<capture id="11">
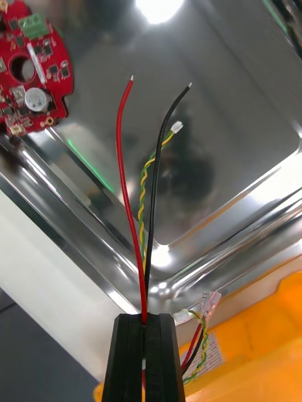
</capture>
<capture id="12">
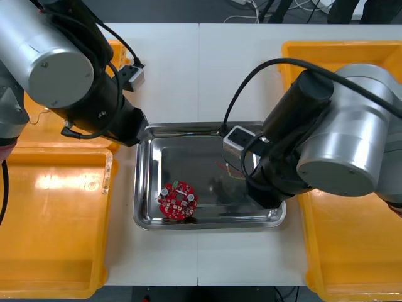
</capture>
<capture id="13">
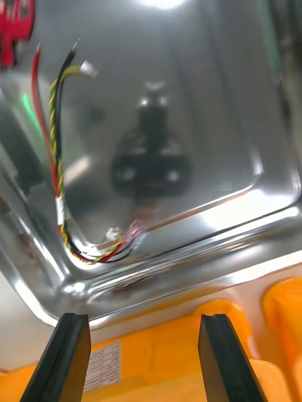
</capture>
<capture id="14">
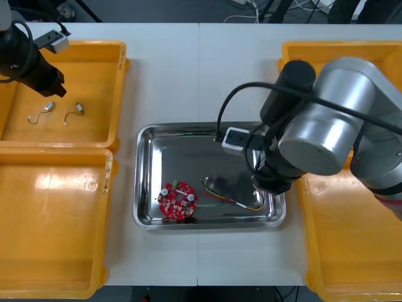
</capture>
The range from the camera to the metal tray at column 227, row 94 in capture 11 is 184 mm.
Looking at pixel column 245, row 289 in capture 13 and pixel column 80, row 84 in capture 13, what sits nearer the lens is pixel column 80, row 84 in capture 13.
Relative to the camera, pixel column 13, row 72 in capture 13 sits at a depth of 166 mm.
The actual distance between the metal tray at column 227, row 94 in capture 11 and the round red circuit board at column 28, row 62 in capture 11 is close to 155 mm.
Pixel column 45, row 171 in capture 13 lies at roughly 188 mm from the camera.
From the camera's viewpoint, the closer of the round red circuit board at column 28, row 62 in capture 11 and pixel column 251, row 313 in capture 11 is the round red circuit board at column 28, row 62 in capture 11.
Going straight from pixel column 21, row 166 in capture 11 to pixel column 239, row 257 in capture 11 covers 201 mm.
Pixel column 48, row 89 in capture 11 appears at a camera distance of 192 mm.
